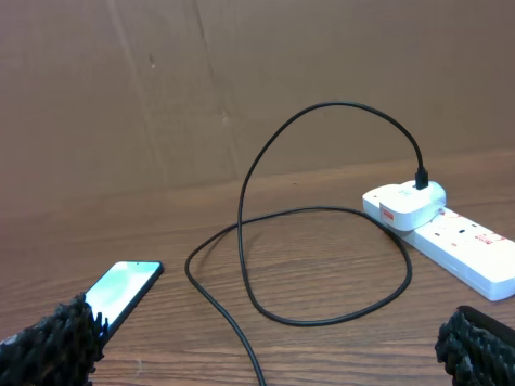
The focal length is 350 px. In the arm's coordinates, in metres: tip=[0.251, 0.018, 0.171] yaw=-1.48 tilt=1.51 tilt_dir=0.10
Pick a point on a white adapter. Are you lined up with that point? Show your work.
White adapter: pixel (404, 206)
Going straight down, the gripper lands: below the image
Error right in the image ≈ 0.110 m
Error up in the image ≈ 0.258 m
Image right, in the arm's axes = (cos(yaw), sin(yaw)) = (cos(-1.48), sin(-1.48)) = (0.091, -0.996)
Image up, in the arm's axes = (-sin(yaw), cos(yaw)) = (0.996, 0.091)
Move = error right * image right + error up * image up = 0.110 * (0.091, -0.996) + 0.258 * (0.996, 0.091) = (0.267, -0.086) m
New position = tip + move = (0.251, 0.018) + (0.267, -0.086) = (0.518, -0.068) m
Distance to move = sqrt(0.267^2 + (-0.086)^2) = 0.281 m
Lined up (within 0.02 m)? 0.281 >= 0.02, so no
